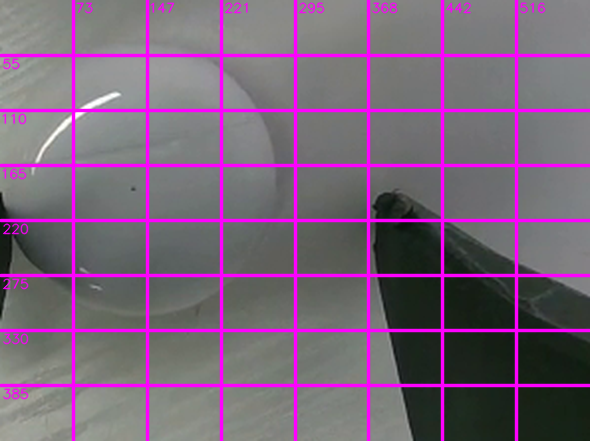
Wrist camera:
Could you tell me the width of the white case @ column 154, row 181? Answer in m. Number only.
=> 0.050
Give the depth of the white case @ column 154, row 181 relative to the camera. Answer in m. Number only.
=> 0.141
